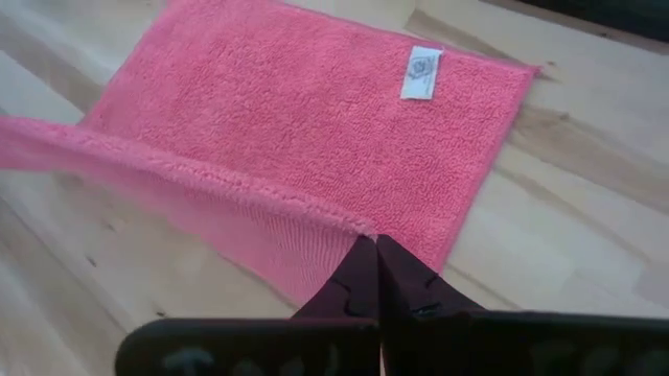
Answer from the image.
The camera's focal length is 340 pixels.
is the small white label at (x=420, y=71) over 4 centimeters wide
No
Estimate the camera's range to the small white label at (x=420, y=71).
Roughly 22.5 centimeters
